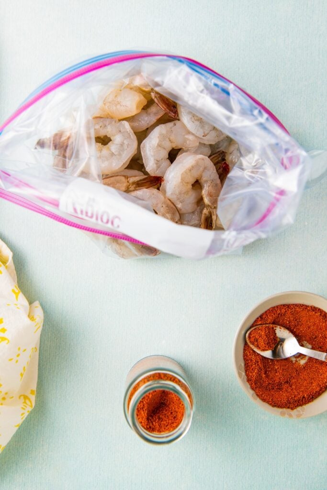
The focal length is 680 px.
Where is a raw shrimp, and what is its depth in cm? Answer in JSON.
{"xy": [186, 190], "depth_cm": 50.3}
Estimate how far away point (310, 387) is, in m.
0.544
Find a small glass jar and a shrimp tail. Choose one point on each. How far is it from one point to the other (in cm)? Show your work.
Small glass jar: at (154, 381), depth ≈ 50.9 cm
Shrimp tail: at (146, 183), depth ≈ 51.7 cm
Gap in the image plane ≈ 14.9 cm
Depth gap = 51.7 − 50.9 = 0.8 cm
Straight-line distance = √(gap in the image plane² + depth gap²) = √(14.9² + 0.8²) = 14.9 cm
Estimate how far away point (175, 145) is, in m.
0.514
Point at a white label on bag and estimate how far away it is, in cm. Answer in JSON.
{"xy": [132, 218], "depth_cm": 46.0}
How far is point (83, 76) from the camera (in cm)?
48.5
